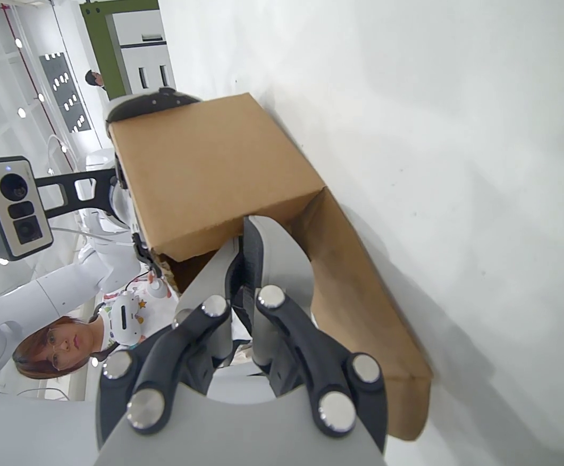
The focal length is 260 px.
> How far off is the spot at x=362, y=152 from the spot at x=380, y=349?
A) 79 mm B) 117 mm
A)
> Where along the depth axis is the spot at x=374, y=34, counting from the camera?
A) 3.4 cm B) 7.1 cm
B)
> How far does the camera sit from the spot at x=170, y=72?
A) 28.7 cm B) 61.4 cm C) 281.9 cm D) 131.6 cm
D)
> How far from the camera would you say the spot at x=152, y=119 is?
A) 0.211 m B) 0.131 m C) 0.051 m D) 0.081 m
B)
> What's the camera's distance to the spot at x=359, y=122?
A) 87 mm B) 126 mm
A)
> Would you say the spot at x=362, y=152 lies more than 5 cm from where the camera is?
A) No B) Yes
B)
